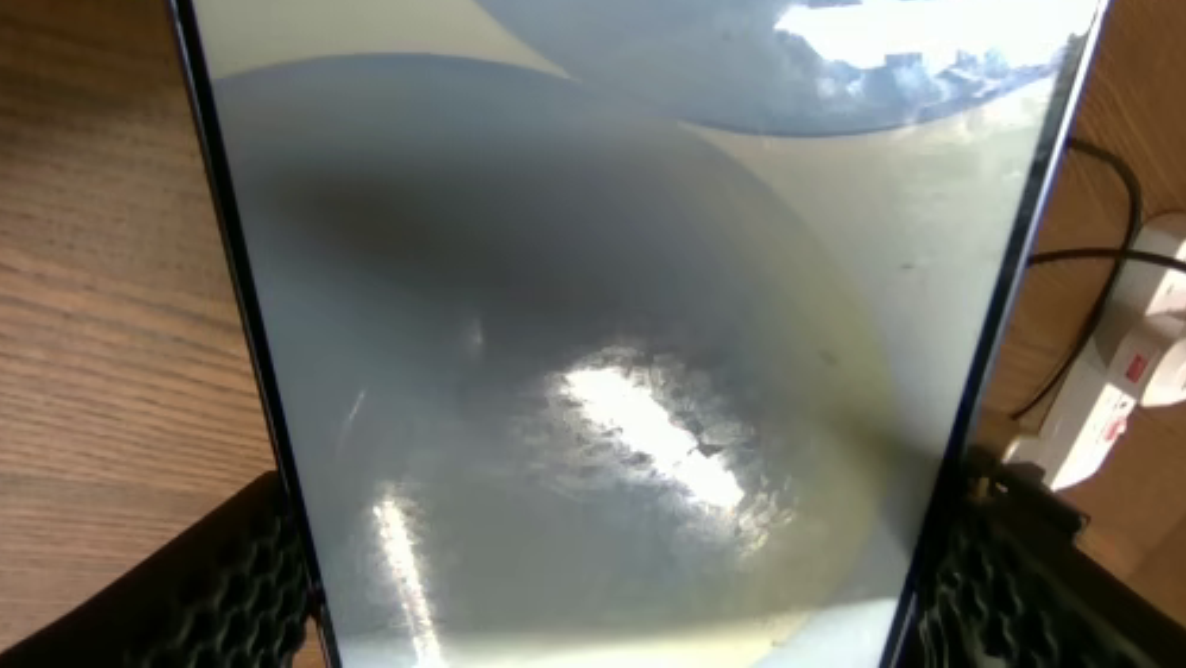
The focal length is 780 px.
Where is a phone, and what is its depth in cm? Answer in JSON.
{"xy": [638, 89], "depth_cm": 6.6}
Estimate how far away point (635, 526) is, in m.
0.089
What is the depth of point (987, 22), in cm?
6.3
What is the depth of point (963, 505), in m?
0.084
